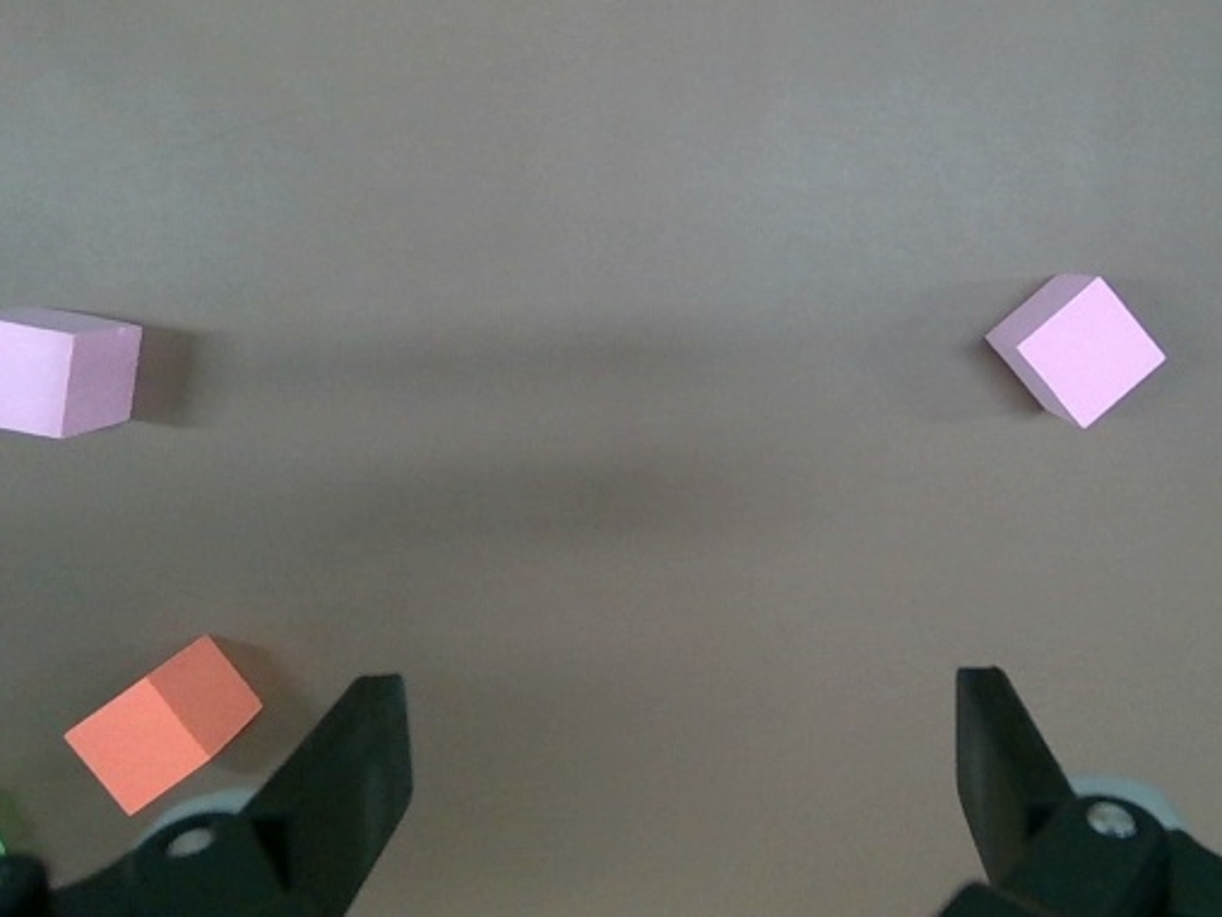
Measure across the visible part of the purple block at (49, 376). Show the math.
Actual size ≈ 7.0 cm
Opposite edges: (42, 433), (58, 311)
Apparent size = √((58 − 42)² + (433 − 311)²) = 123 px
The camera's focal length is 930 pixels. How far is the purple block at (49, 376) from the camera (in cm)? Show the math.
Depth = focal length × actual size ÷ apparent size = 930 × 7.0 ÷ 123 = 52.9 cm
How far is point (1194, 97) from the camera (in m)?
0.55
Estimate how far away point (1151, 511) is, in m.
0.57
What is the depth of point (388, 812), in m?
0.14
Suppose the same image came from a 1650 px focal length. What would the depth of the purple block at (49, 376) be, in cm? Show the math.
Depth = focal length × actual size ÷ apparent size = 1650 × 7.0 ÷ 123 = 93.9 cm
